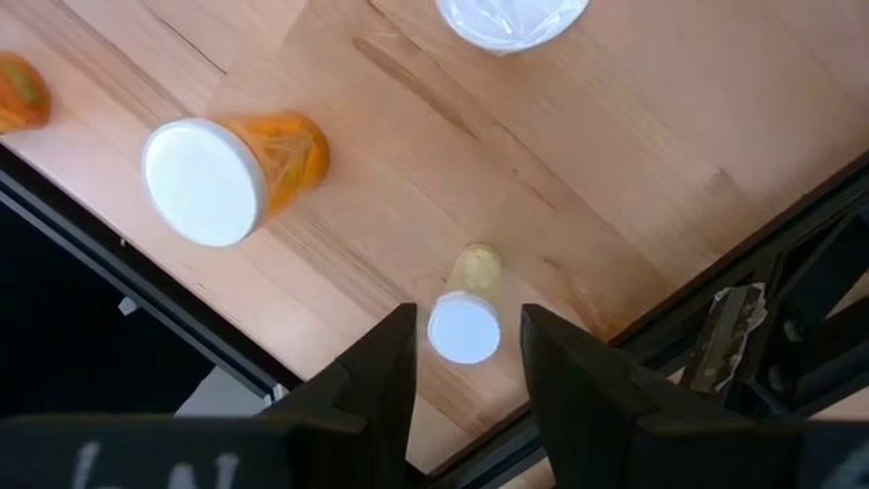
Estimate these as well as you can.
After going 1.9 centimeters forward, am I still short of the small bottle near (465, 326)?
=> Yep.
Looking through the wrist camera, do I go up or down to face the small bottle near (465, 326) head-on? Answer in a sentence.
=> In my own camera frame, to point at the small bottle near (465, 326) I have to go down.
